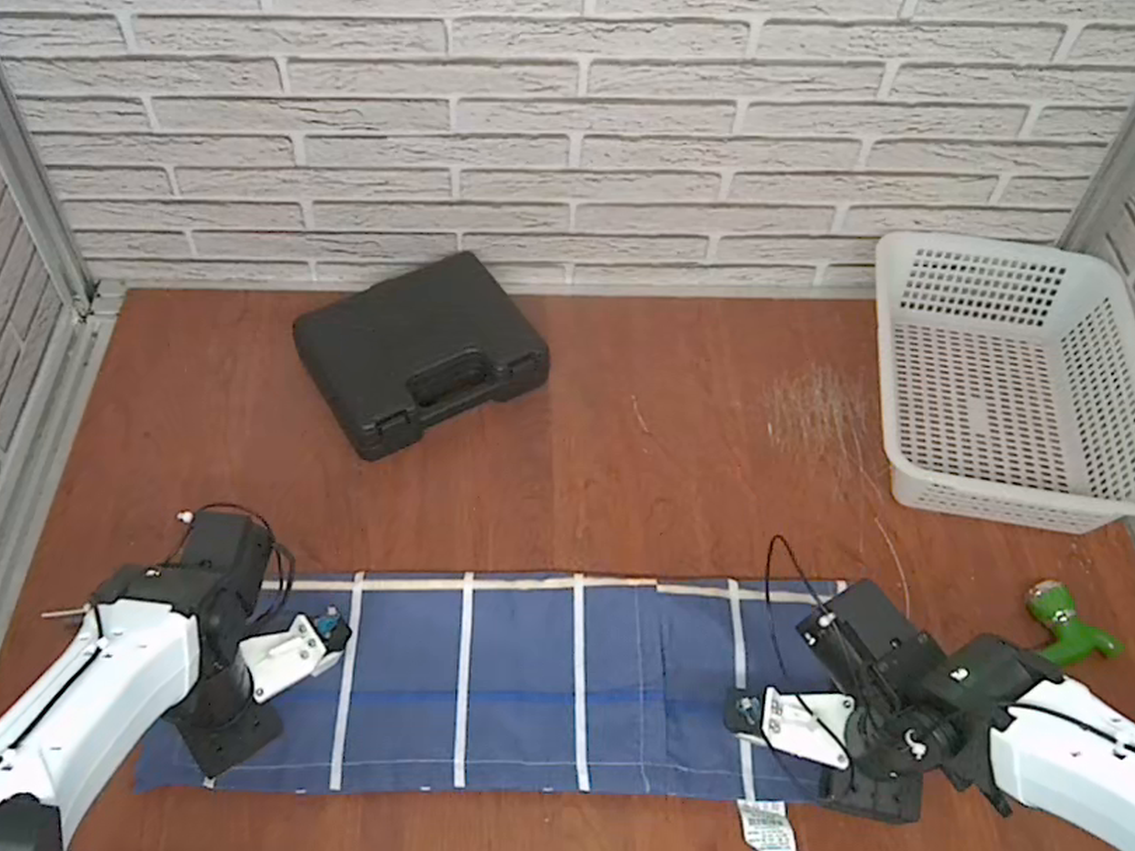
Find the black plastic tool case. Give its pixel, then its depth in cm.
(428, 342), 111.5 cm
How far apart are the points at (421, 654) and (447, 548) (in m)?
0.117
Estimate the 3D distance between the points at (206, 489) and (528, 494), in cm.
33.6
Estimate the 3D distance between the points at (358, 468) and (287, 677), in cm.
30.8
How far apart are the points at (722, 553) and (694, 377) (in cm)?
22.6
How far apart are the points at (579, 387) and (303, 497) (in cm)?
32.6
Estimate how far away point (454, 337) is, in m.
1.136
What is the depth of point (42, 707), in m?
0.510
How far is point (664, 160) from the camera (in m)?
1.130
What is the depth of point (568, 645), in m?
0.932
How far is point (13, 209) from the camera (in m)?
1.119
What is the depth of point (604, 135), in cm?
110.2
